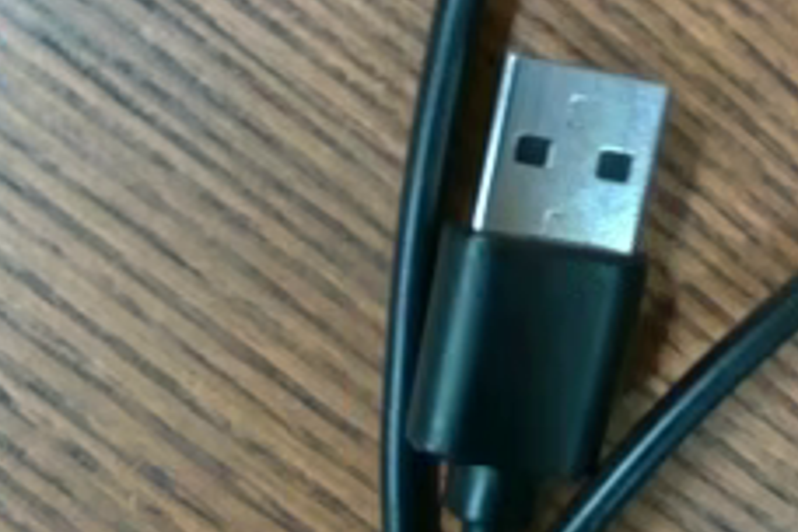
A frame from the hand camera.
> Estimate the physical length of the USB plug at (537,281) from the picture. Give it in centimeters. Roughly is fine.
3
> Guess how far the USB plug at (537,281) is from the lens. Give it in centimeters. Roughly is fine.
8
